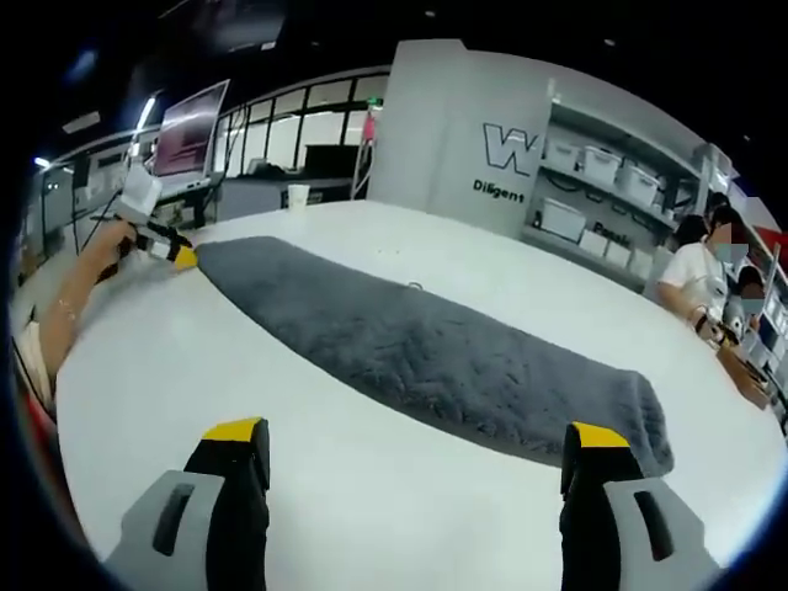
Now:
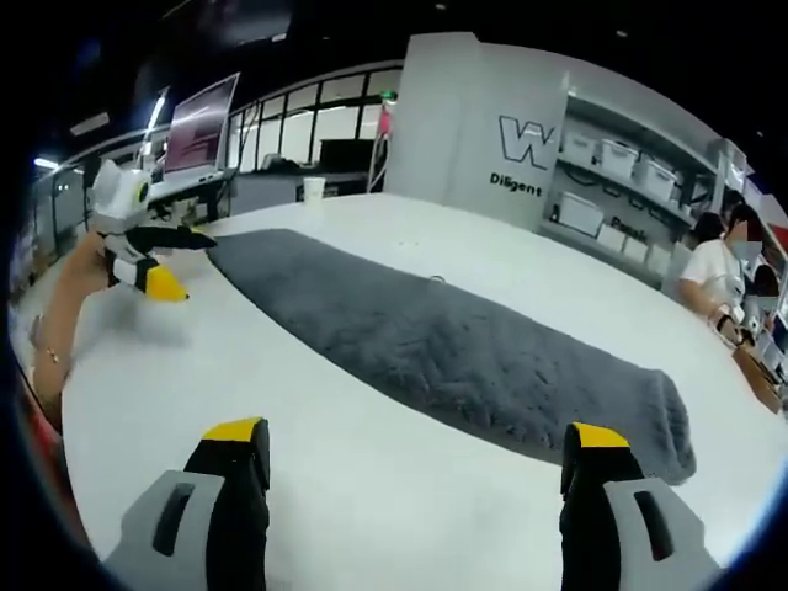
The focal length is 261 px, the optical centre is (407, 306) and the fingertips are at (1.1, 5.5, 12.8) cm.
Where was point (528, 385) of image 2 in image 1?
[499, 385]
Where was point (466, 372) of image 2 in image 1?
[438, 373]
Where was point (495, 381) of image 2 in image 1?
[465, 381]
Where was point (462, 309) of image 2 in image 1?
[437, 315]
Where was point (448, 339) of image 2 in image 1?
[421, 342]
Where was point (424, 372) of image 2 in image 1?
[399, 373]
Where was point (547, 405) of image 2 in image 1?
[515, 403]
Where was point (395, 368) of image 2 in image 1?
[371, 370]
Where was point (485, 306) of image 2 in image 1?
[461, 312]
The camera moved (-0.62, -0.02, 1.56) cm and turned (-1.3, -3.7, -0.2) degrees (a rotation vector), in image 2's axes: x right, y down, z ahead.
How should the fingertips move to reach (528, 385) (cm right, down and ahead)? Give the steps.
Match in image 1: (499, 385)
Lens distortion: too large to triangulate
Depth ≈ 19.9 cm
Right of the camera ≈ 10.4 cm
Down from the camera ≈ 6.8 cm
From the fingertips = (right, down, depth) − fingertips = (10.4, 6.8, 19.9) − (1.1, 5.5, 12.8) = (9.3, 1.3, 7.1) cm
Between the fingers? no
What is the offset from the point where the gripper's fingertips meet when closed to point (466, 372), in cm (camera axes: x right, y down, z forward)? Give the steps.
Match in image 1: (438, 373)
Lens distortion: too large to triangulate
Depth ≈ 20.5 cm
Right of the camera ≈ 4.8 cm
Down from the camera ≈ 5.4 cm
From the fingertips = (right, down, depth) − fingertips = (4.8, 5.4, 20.5) − (1.1, 5.5, 12.8) = (3.7, -0.1, 7.7) cm
Between the fingers? no
